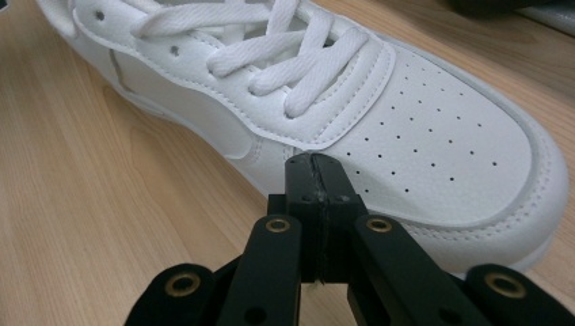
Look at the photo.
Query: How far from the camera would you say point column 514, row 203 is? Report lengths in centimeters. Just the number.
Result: 9.2
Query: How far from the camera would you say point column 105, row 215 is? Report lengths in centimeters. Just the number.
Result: 18.9
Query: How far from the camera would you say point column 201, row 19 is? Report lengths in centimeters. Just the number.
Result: 12.3
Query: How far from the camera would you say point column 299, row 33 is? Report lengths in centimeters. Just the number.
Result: 13.4
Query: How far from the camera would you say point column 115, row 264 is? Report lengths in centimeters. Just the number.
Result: 17.3
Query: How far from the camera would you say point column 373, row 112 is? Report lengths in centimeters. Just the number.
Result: 11.6
